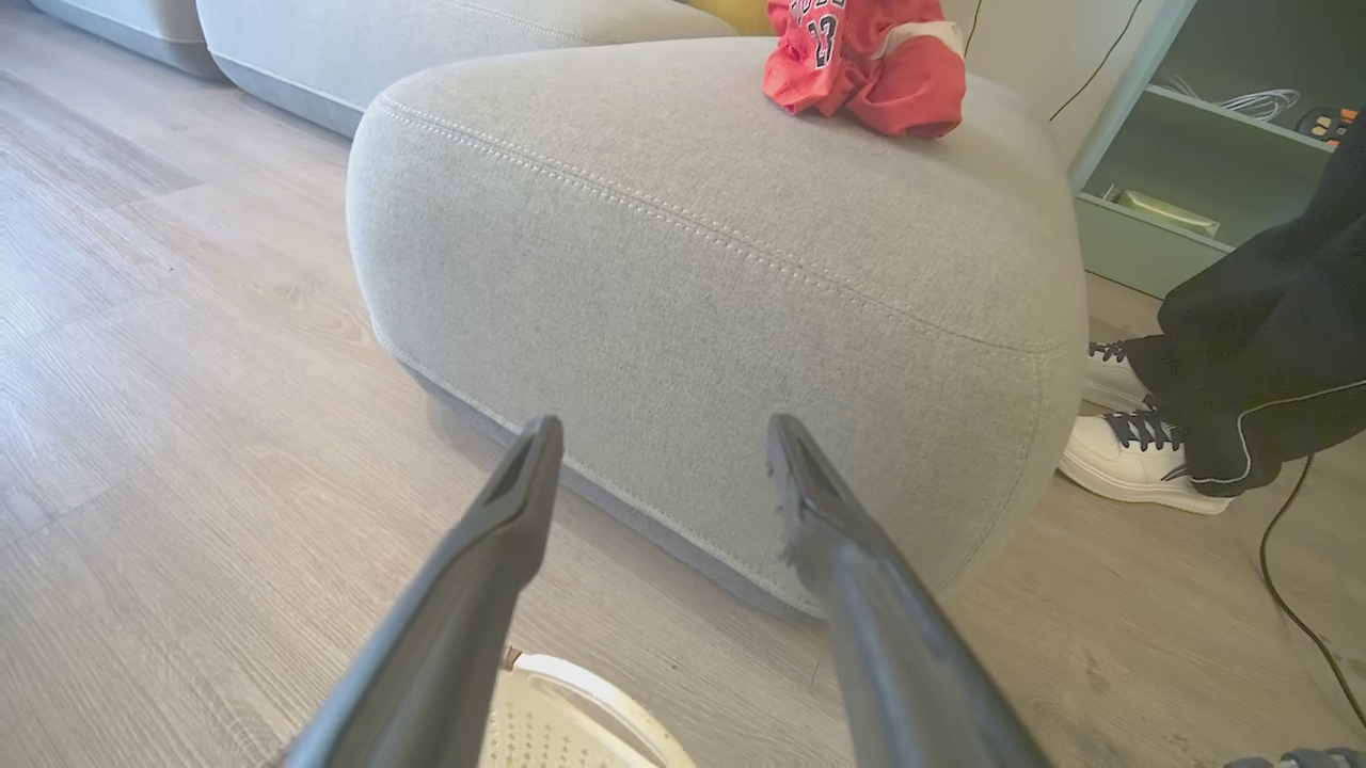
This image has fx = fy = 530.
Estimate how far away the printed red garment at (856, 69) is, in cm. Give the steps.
Physical size ≈ 14.0 cm
Endpoints: (765, 69), (965, 69)
Apparent size = 965 − 765 = 200 px
Depth = focal length × physical size / apparent size = 530 × 14.0 / 200 = 37.1 cm
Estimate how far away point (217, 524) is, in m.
0.457
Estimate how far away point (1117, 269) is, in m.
1.317
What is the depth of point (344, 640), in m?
0.404
